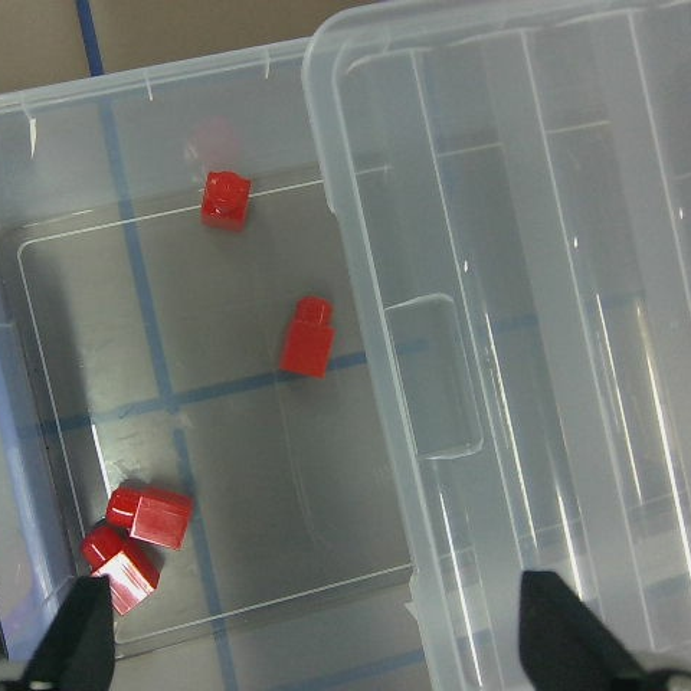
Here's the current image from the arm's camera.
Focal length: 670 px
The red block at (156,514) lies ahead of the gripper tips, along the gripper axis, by 11.3 inches.
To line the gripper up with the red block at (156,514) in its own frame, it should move 3.4 inches to the left and 3.5 inches down.
